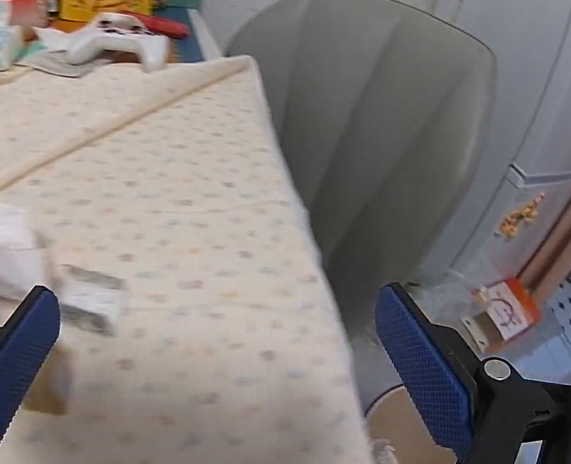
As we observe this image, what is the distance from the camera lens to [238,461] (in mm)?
195

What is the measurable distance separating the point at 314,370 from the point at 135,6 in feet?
2.49

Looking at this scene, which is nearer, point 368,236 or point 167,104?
point 167,104

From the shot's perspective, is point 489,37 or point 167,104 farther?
point 489,37

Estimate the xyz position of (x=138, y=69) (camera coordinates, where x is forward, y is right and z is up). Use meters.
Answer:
(0.495, -0.203, 0.226)

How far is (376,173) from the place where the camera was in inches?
23.58

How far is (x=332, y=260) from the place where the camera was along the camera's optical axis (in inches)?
27.14

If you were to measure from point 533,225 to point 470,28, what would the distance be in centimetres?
63.3

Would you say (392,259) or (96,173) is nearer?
(96,173)

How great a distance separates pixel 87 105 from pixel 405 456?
0.83m

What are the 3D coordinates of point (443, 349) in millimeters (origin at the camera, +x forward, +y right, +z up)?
(85, 37, -28)

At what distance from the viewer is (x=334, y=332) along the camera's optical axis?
0.28m

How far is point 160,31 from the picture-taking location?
61.9 cm

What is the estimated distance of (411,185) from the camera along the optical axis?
0.53 meters

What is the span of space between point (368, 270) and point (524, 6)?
2.593 ft

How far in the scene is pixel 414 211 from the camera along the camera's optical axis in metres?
0.52

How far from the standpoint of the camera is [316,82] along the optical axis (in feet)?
2.10

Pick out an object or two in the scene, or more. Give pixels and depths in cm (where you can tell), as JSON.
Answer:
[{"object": "game controller", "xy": [119, 39], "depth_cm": 48.4}, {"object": "little brown box", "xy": [51, 387]}, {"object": "small grey packet", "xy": [93, 297], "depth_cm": 22.9}, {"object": "dotted cream tablecloth", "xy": [190, 178], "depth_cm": 35.8}]
